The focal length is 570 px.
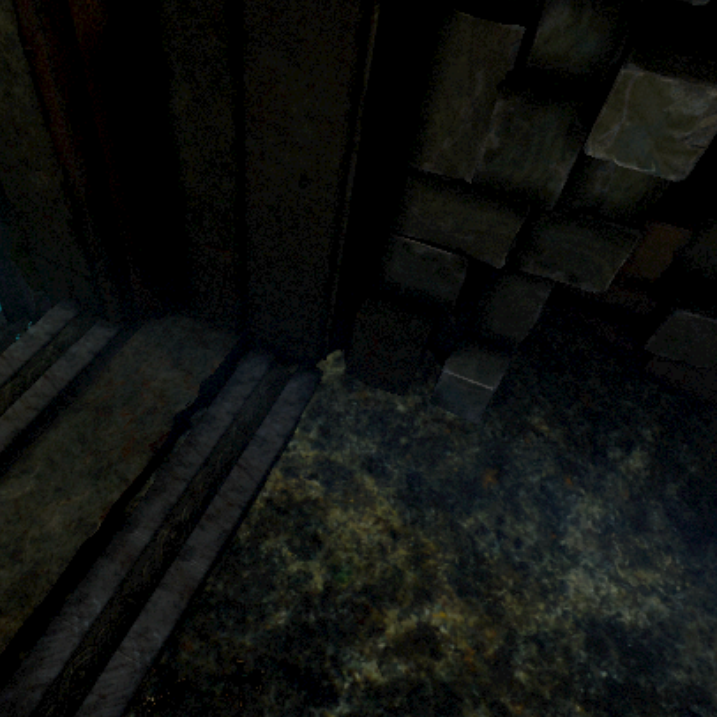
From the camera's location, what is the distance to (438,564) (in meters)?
2.84

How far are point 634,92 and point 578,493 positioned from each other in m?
2.07

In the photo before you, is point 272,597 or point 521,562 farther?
point 521,562

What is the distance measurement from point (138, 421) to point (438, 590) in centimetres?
181

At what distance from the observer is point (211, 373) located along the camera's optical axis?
10.9 feet

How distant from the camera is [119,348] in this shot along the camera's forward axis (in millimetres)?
3520

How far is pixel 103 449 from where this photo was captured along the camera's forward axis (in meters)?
2.88

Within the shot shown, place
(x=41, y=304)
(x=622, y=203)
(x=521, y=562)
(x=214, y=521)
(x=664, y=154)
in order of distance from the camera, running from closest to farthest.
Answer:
(x=664, y=154), (x=622, y=203), (x=214, y=521), (x=521, y=562), (x=41, y=304)

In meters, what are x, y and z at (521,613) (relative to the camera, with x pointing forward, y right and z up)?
(2.74, 0.77, -1.23)

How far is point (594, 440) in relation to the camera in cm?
339

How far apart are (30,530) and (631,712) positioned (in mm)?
2859

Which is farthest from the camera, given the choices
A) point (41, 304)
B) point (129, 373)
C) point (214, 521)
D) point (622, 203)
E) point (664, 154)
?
point (41, 304)

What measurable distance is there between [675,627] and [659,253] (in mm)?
1821

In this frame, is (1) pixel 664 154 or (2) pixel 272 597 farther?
(2) pixel 272 597

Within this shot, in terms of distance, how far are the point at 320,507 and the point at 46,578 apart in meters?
1.36

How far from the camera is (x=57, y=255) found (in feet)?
10.8

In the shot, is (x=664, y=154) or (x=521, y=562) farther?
(x=521, y=562)

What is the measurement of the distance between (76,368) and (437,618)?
243cm

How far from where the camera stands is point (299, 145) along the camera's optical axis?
2495 mm

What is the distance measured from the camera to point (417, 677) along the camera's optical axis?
8.09 feet

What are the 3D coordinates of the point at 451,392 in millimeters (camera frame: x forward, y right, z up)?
(3209, 498, -200)

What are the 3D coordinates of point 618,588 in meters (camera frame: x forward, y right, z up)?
(2.94, 1.29, -1.17)

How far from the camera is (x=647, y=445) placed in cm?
344
